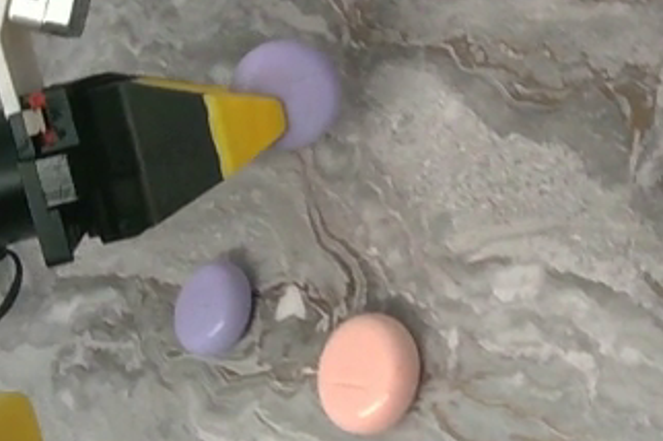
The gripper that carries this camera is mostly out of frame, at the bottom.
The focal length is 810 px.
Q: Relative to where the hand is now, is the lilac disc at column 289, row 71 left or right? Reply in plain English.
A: Should be left.
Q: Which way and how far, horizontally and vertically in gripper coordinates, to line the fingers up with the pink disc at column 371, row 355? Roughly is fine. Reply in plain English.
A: Go 2 centimeters left and 16 centimeters down.
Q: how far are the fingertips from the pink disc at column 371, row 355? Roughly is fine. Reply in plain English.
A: Close to 25 centimeters.
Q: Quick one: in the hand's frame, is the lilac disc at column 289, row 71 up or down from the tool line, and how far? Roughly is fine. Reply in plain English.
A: Shift 6 centimeters down.
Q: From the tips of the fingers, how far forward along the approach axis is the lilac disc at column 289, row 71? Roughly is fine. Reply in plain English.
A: Estimated 25 centimeters.
